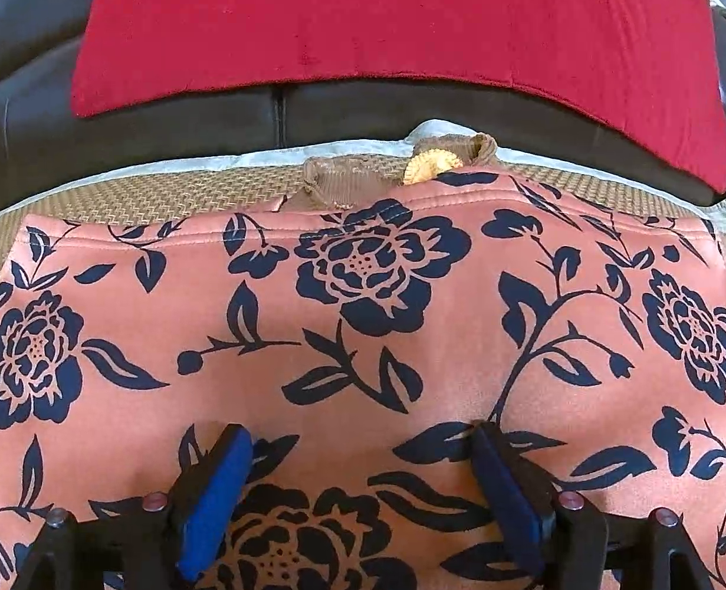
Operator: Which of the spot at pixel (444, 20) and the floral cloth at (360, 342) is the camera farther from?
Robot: the spot at pixel (444, 20)
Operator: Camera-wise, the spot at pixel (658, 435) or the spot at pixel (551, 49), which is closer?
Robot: the spot at pixel (658, 435)
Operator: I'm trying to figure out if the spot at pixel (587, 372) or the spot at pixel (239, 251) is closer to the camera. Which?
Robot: the spot at pixel (587, 372)
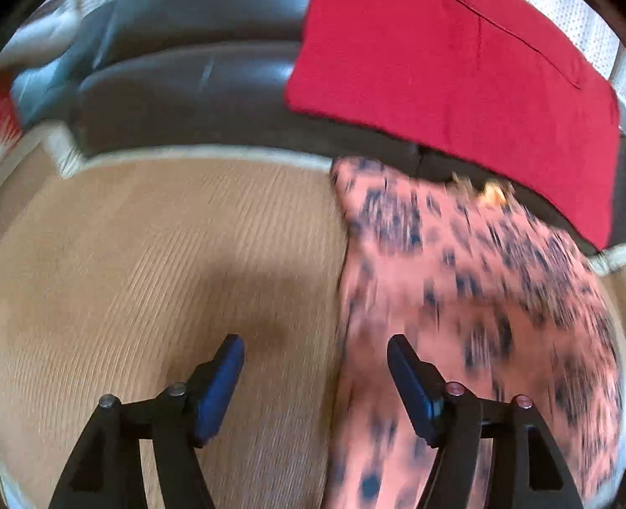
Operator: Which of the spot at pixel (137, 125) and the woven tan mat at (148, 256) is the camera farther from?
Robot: the spot at pixel (137, 125)
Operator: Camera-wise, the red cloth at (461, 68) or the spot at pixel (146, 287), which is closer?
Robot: the spot at pixel (146, 287)
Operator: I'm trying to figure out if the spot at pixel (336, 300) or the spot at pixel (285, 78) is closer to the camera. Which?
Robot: the spot at pixel (336, 300)
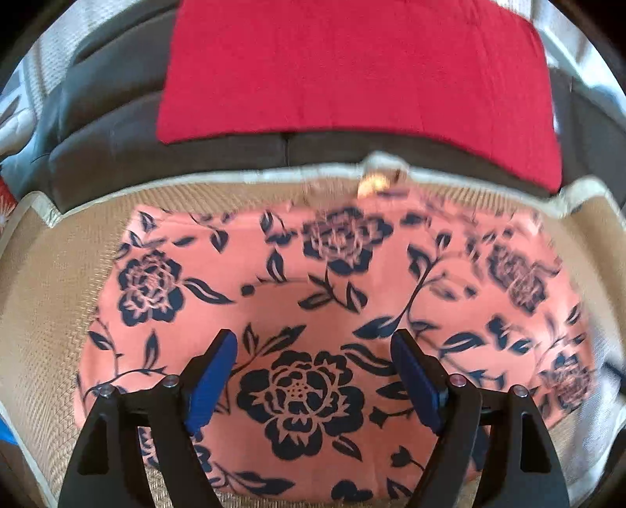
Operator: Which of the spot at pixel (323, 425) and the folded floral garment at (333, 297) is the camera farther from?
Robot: the folded floral garment at (333, 297)
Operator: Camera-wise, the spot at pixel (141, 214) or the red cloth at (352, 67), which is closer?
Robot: the spot at pixel (141, 214)
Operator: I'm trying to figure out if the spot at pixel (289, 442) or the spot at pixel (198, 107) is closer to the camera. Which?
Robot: the spot at pixel (289, 442)
